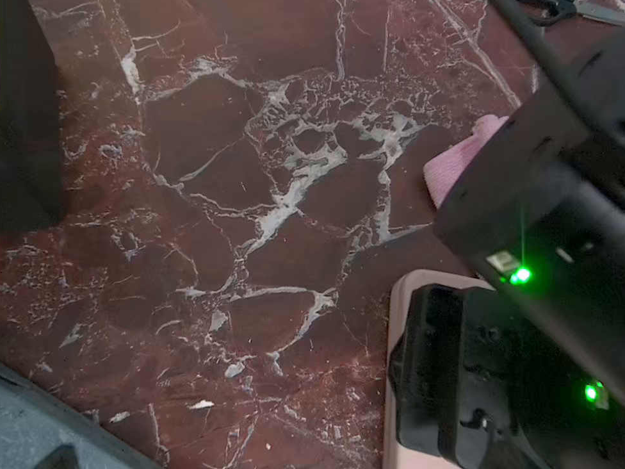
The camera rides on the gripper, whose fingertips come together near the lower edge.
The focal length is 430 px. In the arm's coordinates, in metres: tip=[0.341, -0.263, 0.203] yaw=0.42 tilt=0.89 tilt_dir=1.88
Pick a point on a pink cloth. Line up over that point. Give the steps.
Pink cloth: pixel (444, 168)
Where the gripper would land: (239, 430)
Gap right in the picture ≈ 0.149 m
Gap up in the picture ≈ 0.171 m
Picture right, in the arm's axes = (cos(yaw), sin(yaw)) = (cos(0.42), sin(0.42)) = (0.913, 0.408)
Picture up, in the arm's axes = (-sin(yaw), cos(yaw)) = (-0.408, 0.913)
Move = gap right * picture right + gap up * picture up = 0.149 * (0.913, 0.408) + 0.171 * (-0.408, 0.913) = (0.066, 0.217) m
New position = tip + move = (0.341, -0.263) + (0.066, 0.217) = (0.407, -0.046) m
Length of the move = sqrt(0.066^2 + 0.217^2) = 0.227 m
Lined up before moving (within 0.02 m)? 0.227 >= 0.02, so no
